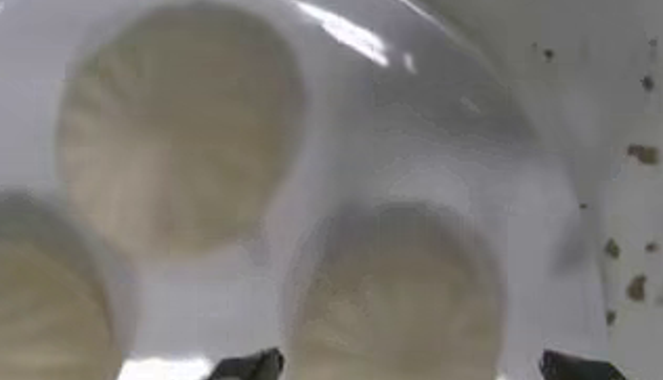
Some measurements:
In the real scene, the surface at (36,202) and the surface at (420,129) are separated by 143 mm, point to point.
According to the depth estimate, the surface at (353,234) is 265 mm from the camera.
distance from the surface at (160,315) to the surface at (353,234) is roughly 79 mm
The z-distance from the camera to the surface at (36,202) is 256 mm.
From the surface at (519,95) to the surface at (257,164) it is 108 mm.
